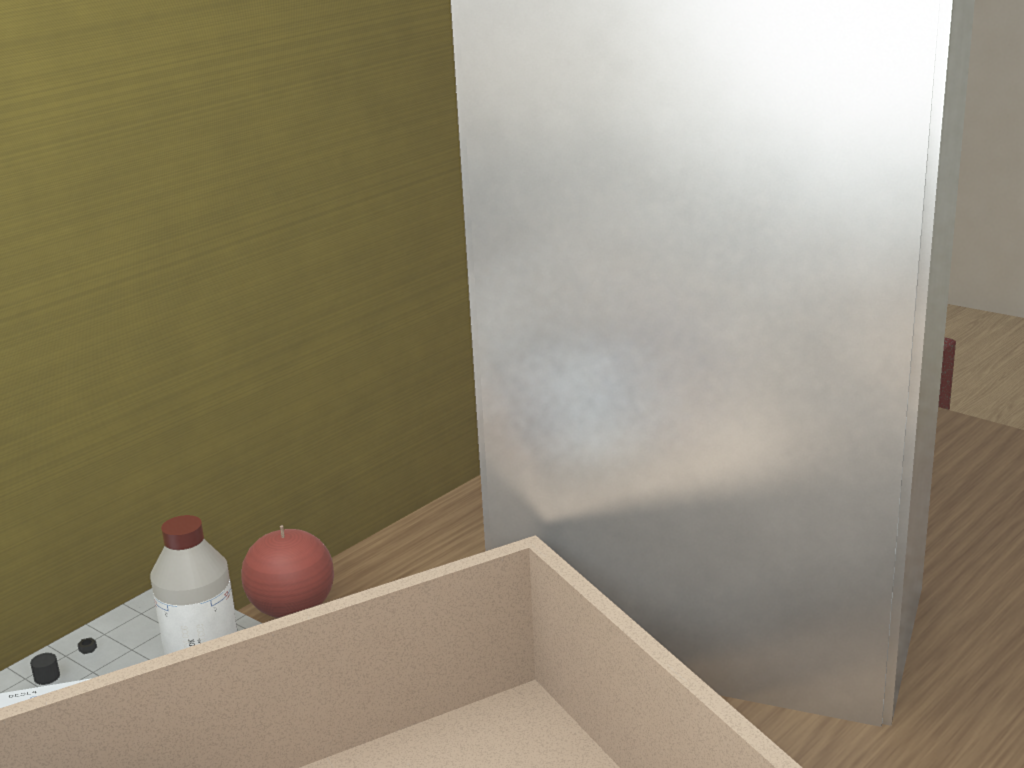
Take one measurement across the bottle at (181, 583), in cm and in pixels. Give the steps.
Real size ≈ 5.6 cm
Endpoints: (152, 588), (228, 575)
Size in pixels = √((228 - 152)² + (588 - 575)²) = 77 px
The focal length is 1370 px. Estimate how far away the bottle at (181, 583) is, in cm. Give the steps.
Depth = focal length · real size / size in pixels = 1370 · 5.6 / 77 = 99.6 cm
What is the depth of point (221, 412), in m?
1.550
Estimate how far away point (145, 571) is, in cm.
152.4
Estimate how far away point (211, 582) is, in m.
1.034
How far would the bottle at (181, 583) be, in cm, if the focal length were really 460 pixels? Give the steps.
Depth = focal length · real size / size in pixels = 460 · 5.6 / 77 = 33.5 cm
